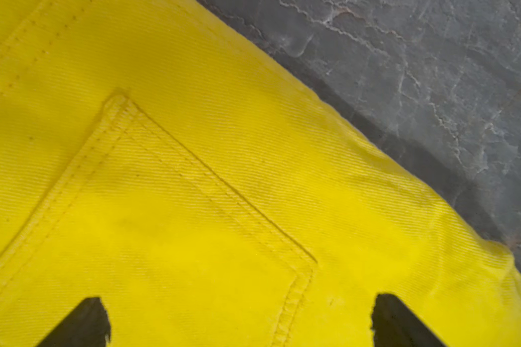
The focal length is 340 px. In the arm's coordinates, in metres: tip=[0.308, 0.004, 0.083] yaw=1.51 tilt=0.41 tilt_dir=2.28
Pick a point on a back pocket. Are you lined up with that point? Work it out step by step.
Back pocket: at (162, 246)
Spot straight below the gripper: (192, 228)
Gap right in the image ≈ -0.014 m
Gap up in the image ≈ -0.008 m
Image right, in the arm's axes = (cos(yaw), sin(yaw)) = (cos(1.51), sin(1.51)) = (0.061, 0.998)
Image up, in the arm's axes = (-sin(yaw), cos(yaw)) = (-0.998, 0.061)
Move = gap right * image right + gap up * image up = -0.014 * (0.061, 0.998) + (-0.008) * (-0.998, 0.061) = (0.007, -0.014) m
Goal = tip + move = (0.308, 0.004) + (0.007, -0.014) = (0.315, -0.010) m
Length of the move = sqrt(0.007^2 + (-0.014)^2) = 0.016 m
Lined up (within 0.02 m)? 0.016 < 0.02, so yes
